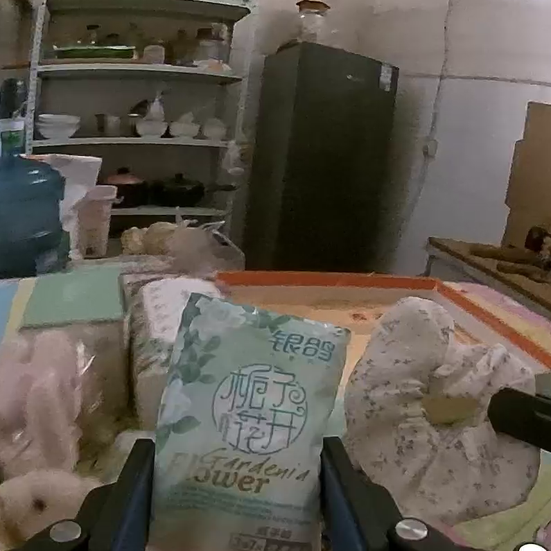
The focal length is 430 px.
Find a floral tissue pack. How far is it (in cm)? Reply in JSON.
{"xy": [253, 381], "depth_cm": 11.3}
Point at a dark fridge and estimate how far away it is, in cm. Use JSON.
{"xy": [326, 102], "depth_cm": 172.7}
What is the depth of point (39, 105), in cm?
173.6
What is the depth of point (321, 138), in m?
1.811
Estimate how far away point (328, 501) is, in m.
0.100
